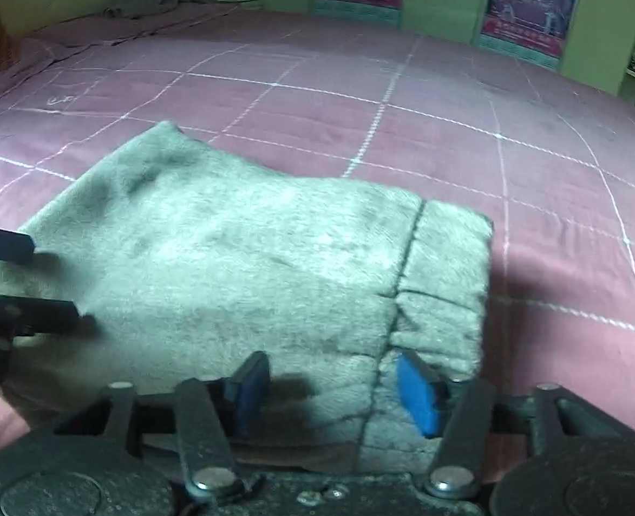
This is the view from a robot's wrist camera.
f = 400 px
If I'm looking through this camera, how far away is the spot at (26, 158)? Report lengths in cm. approximately 36.4 cm
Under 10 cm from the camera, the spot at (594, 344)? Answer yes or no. no
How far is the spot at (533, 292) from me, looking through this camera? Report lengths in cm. approximately 27.3 cm
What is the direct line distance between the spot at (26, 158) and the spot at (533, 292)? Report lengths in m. approximately 0.525 m
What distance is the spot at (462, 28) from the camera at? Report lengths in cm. approximately 156.2 cm
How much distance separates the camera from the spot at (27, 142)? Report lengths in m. approximately 0.394 m
